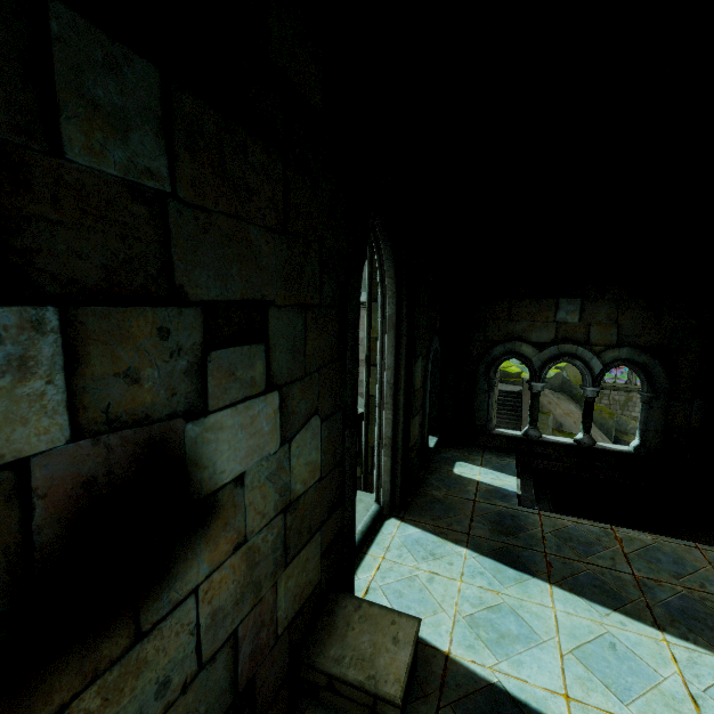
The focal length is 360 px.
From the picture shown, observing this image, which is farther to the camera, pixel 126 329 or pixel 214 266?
pixel 214 266

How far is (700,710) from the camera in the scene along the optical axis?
113 inches

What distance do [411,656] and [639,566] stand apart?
11.4ft

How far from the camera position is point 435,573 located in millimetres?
4291

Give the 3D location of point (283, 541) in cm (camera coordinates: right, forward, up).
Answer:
(-51, 252, -128)

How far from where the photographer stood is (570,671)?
3167mm

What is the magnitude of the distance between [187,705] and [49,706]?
32.4 inches

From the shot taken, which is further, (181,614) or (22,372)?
(181,614)

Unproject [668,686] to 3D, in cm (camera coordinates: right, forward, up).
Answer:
(261, 306, -276)

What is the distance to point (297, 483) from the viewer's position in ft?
8.65

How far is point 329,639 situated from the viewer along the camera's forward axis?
297 cm

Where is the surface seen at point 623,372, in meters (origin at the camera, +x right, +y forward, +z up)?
(44.05, 60.51, -2.67)

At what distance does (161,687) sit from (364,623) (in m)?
1.88

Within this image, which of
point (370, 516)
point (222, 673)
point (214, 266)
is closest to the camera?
point (214, 266)

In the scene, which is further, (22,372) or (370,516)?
(370,516)

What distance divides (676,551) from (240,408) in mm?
5980

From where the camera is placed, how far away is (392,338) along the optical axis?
5072 mm

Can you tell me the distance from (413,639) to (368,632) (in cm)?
36

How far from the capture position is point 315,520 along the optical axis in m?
2.95

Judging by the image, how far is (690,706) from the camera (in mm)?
2905

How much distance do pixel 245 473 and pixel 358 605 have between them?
202cm

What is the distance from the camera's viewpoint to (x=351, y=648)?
2894 mm

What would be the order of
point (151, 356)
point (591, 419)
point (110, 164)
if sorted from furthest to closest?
point (591, 419), point (151, 356), point (110, 164)
